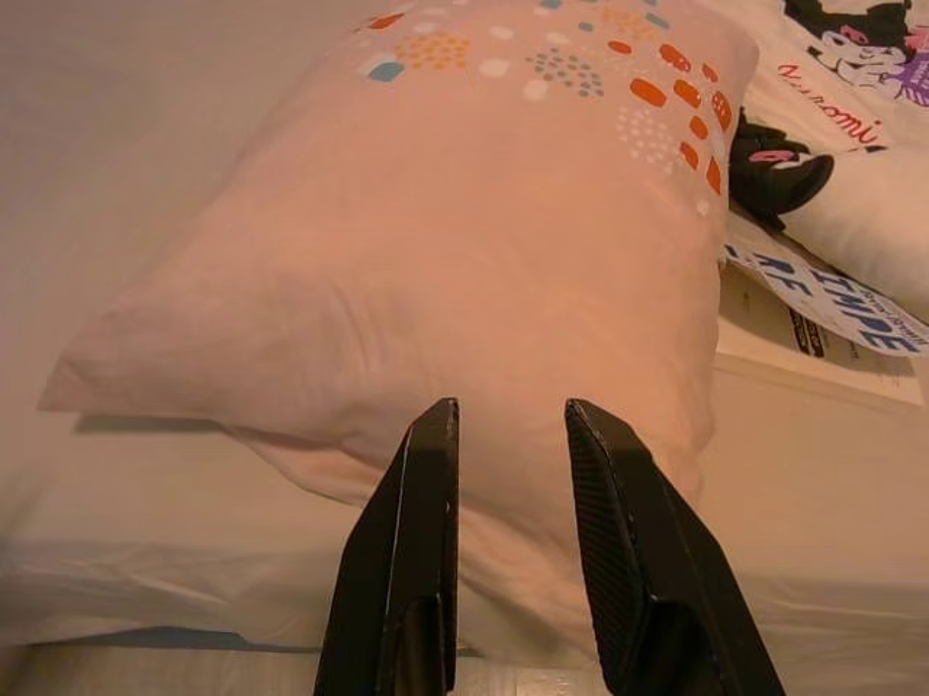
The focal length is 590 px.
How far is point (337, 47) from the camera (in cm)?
46.1
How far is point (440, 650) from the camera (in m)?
0.07
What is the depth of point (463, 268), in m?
0.33
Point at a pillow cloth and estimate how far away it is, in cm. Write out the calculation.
Pixel: (475, 216)
Edges: (249, 150), (712, 357)
Apparent size = √((712 - 249)² + (357 - 150)²) = 507 px
Physical size ≈ 32.4 cm
Distance = focal length · physical size / apparent size = 590 · 32.4 / 507 = 37.7 cm
